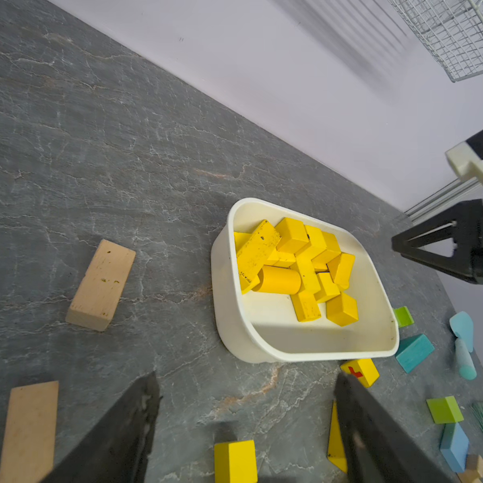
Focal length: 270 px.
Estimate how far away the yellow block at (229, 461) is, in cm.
21.1
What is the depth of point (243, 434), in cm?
24.2
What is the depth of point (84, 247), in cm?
24.3
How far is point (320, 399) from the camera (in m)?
0.31
